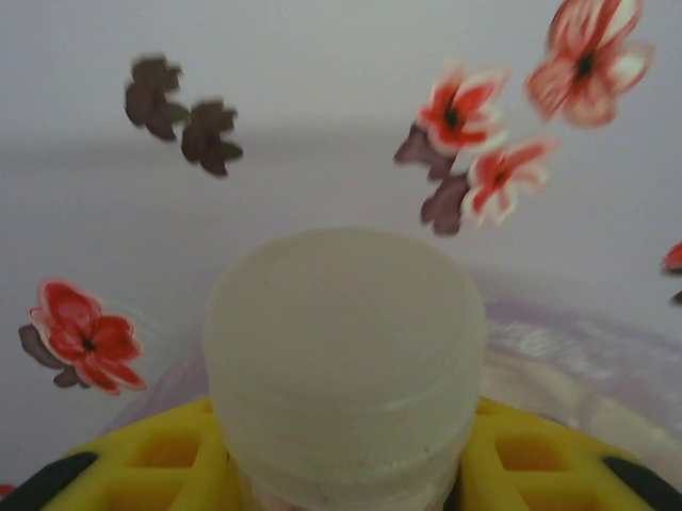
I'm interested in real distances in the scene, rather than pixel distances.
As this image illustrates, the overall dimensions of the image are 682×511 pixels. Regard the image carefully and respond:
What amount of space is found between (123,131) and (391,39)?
0.144 metres

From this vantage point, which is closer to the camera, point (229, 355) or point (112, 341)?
point (229, 355)

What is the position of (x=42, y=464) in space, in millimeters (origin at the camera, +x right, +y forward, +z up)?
(-291, 404, -204)

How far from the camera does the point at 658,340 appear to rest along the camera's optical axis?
31.7 cm

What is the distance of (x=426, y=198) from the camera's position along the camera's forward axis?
0.244 meters

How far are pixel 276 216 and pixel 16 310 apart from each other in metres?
0.199

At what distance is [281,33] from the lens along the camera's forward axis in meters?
0.193

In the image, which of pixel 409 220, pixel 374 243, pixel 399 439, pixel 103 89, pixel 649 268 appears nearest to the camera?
pixel 399 439

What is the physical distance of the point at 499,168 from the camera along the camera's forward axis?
0.234 metres

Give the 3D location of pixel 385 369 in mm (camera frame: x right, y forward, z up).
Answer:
(6, 59, -16)

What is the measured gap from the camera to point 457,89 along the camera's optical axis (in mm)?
209

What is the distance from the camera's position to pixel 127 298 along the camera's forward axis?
283 mm

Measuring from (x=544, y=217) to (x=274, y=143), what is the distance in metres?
0.166

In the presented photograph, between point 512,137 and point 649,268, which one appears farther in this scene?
point 649,268

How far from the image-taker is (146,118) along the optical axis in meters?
0.213

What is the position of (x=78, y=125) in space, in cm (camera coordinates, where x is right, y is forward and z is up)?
(-13.6, 21.4, 6.7)

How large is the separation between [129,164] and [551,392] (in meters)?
0.246

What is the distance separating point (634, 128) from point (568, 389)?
14.3cm

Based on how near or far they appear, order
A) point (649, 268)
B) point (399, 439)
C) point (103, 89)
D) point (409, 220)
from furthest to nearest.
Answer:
1. point (649, 268)
2. point (409, 220)
3. point (103, 89)
4. point (399, 439)

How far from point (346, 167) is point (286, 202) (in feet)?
0.135

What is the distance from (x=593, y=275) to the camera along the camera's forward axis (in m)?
0.280

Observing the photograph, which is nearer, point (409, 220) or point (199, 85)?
point (199, 85)

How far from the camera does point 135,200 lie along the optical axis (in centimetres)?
24.0
